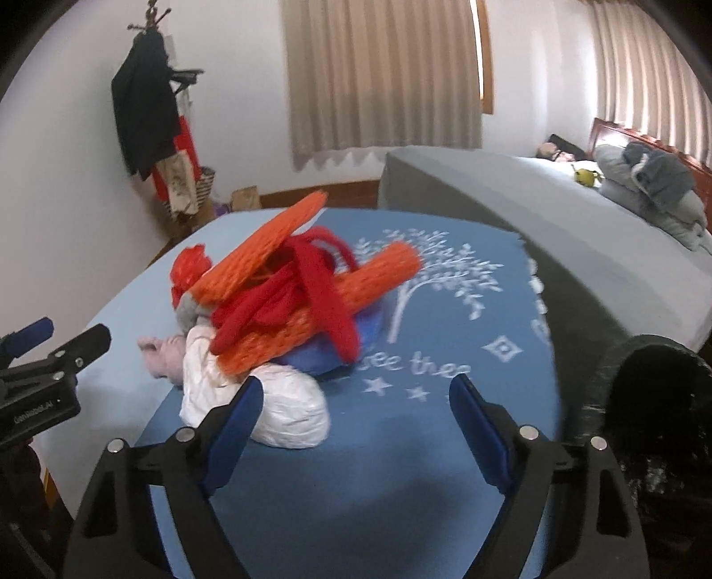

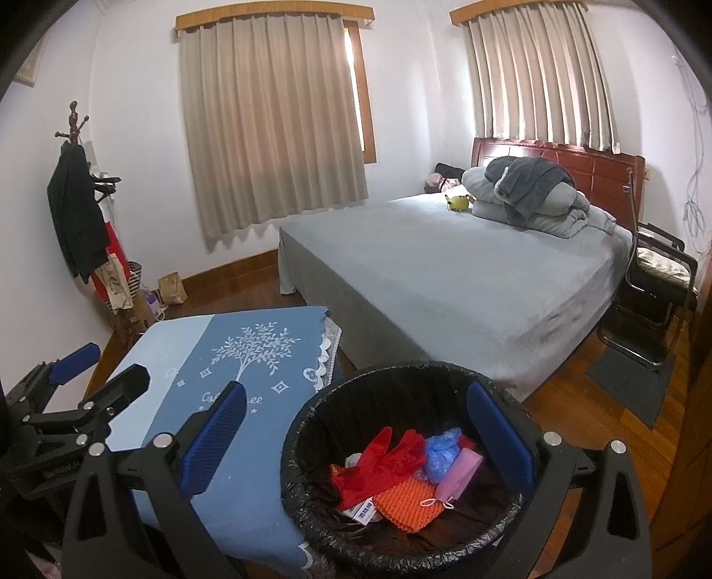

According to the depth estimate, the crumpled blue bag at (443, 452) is 366 millimeters from the camera.
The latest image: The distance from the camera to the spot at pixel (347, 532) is 235 millimeters.
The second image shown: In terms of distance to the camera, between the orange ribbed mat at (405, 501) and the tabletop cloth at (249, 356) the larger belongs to the tabletop cloth.
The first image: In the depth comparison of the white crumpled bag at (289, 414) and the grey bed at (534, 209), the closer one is the white crumpled bag.
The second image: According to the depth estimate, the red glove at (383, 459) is 397 millimeters from the camera.
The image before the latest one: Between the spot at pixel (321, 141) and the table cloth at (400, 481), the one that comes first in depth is the table cloth at (400, 481).
